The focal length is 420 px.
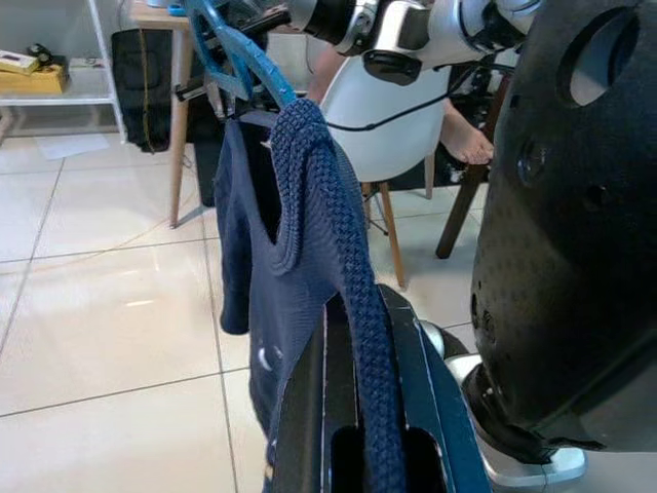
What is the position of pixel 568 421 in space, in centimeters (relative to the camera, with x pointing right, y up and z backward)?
(13.9, -10.6, -24.0)

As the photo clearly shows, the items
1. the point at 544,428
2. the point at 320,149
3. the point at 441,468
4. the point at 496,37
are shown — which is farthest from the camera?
the point at 496,37

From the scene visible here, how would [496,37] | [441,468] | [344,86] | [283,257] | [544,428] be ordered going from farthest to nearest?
[344,86] → [496,37] → [544,428] → [283,257] → [441,468]

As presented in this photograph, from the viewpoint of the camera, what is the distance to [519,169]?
22.0 centimetres

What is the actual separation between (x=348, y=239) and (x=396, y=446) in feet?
0.115

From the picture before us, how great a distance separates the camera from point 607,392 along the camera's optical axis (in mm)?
204

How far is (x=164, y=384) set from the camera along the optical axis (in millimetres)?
1056

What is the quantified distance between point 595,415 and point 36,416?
1.152 metres

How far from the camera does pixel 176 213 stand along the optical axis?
4.895 ft

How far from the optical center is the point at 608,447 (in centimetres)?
24.1

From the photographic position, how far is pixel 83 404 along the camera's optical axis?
991 mm

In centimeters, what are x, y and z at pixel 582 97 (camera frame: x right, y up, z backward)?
(11.2, 6.5, -18.4)

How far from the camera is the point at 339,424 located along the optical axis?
6.4 centimetres

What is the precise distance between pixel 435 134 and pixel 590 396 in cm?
85.4

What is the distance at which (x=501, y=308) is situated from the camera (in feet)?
0.879

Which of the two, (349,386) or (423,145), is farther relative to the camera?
(423,145)

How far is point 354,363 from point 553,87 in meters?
0.183

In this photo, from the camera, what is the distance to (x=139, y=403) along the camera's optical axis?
101.1 cm

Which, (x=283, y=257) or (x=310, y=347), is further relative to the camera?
(x=283, y=257)

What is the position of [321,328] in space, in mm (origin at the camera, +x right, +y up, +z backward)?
(-2, -16, -77)

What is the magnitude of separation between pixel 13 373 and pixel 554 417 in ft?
4.021

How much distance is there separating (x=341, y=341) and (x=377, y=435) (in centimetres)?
1.8

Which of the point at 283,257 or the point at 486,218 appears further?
the point at 486,218
